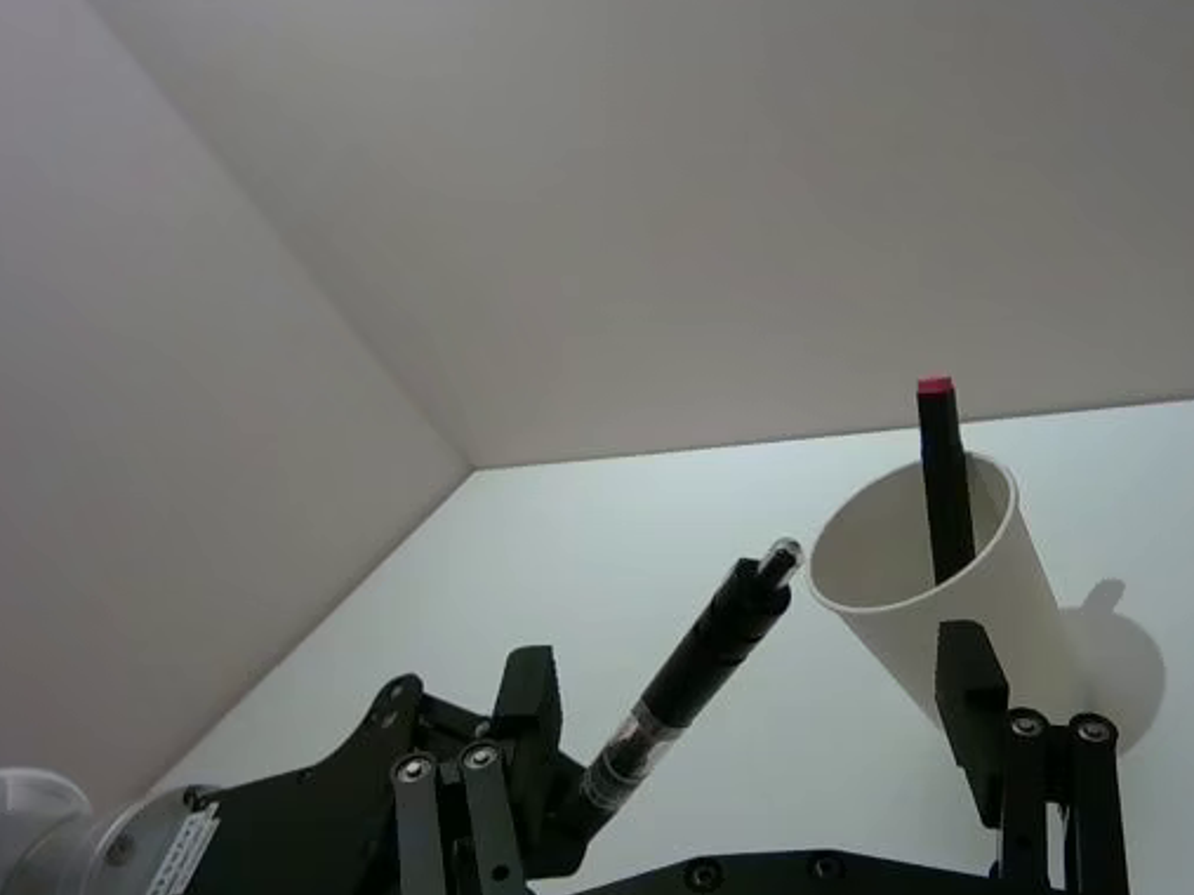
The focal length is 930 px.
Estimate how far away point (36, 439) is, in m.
0.762
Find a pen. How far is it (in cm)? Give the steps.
Pixel: (691, 677)
Endpoints: (661, 668), (707, 701)
Apparent span = √((707 - 661)² + (701 - 668)²) = 57 px
Physical span ≈ 1.1 cm
Depth = focal length · physical span / apparent span = 930 · 1.1 / 57 = 17.9 cm
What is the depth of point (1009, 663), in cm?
34.7
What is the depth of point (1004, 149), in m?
0.476
